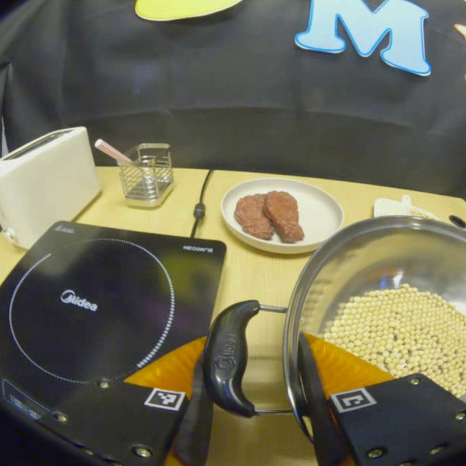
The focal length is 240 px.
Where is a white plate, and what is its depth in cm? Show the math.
Location: (320, 211)
Edge pixels: (222, 215), (342, 215)
Span in the image = 342 - 222 = 120 px
Real span ≈ 21.6 cm
Distance = focal length · real span / span in the image = 240 · 21.6 / 120 = 43.2 cm
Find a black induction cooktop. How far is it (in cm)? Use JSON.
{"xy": [107, 292], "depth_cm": 20.1}
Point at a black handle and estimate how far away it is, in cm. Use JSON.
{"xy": [226, 347], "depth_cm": 10.2}
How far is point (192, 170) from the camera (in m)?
0.61
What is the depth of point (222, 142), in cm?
59.4
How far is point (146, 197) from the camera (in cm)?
43.0
